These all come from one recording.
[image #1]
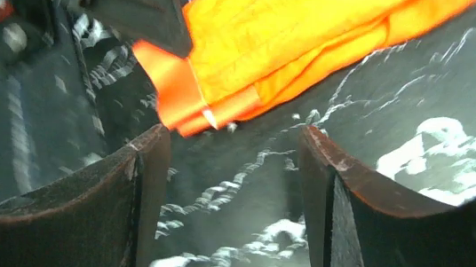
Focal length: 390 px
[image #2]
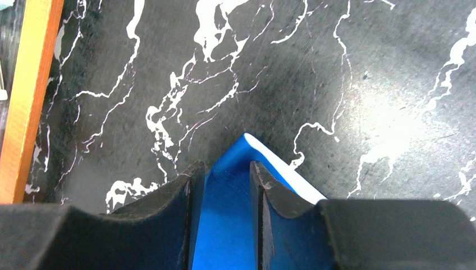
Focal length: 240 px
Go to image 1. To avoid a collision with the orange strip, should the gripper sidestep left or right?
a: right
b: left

b

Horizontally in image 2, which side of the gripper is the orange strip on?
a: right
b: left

b

